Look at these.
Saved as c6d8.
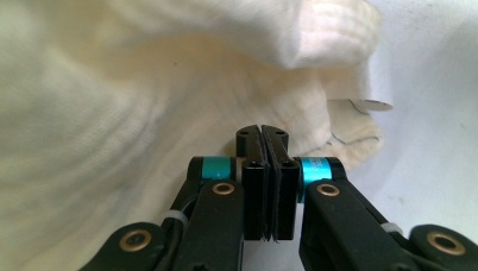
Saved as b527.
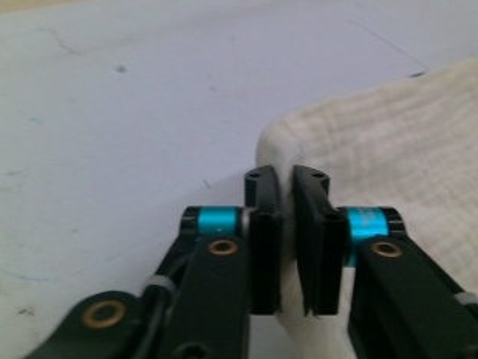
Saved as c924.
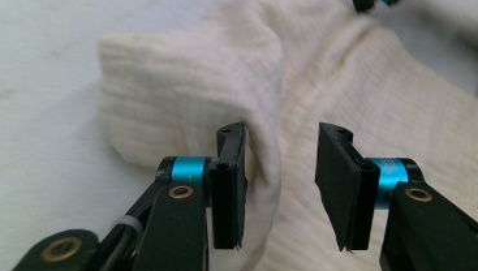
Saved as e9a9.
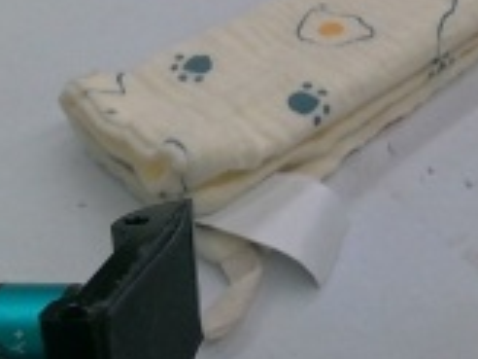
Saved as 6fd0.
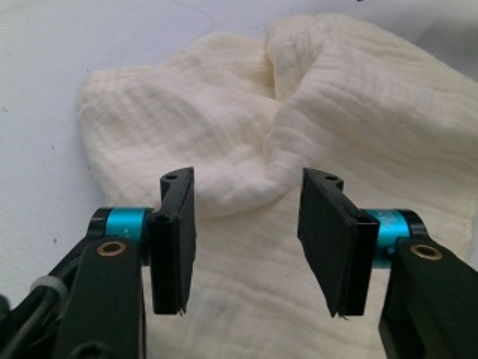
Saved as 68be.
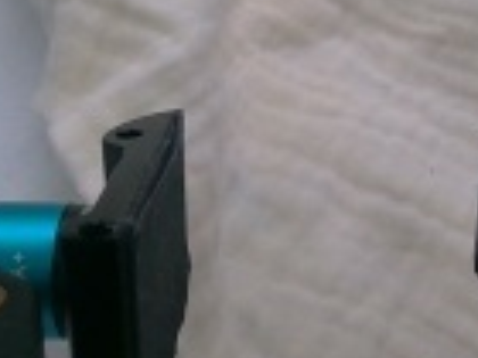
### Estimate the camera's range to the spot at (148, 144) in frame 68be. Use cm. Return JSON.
{"value_cm": 9}

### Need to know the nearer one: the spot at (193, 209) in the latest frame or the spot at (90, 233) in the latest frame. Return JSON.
{"value": "spot at (90, 233) in the latest frame"}

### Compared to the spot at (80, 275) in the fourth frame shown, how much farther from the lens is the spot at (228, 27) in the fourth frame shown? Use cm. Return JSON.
{"value_cm": 5}

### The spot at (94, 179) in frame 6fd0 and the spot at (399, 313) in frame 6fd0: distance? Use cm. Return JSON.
{"value_cm": 16}

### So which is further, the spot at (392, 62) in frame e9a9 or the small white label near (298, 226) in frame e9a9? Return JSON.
{"value": "spot at (392, 62) in frame e9a9"}

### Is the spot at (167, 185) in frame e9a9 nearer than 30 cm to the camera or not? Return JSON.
{"value": true}

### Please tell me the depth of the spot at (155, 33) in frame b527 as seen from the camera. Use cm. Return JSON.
{"value_cm": 24}

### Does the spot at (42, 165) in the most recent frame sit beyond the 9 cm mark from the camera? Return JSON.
{"value": true}

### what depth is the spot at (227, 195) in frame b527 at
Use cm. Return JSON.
{"value_cm": 16}

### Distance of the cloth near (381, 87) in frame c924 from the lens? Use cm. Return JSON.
{"value_cm": 22}

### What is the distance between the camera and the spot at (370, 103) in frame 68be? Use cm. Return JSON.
{"value_cm": 17}

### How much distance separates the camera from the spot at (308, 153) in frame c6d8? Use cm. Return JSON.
{"value_cm": 13}

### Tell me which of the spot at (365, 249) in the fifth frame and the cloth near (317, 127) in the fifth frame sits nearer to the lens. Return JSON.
{"value": "spot at (365, 249) in the fifth frame"}

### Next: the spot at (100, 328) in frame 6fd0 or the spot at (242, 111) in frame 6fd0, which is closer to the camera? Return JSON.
{"value": "spot at (100, 328) in frame 6fd0"}

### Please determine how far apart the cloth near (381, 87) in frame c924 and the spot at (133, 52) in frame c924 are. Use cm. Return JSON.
{"value_cm": 19}

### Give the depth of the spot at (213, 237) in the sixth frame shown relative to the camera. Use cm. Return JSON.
{"value_cm": 15}

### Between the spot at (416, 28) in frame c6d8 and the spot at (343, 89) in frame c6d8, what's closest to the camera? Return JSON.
{"value": "spot at (343, 89) in frame c6d8"}

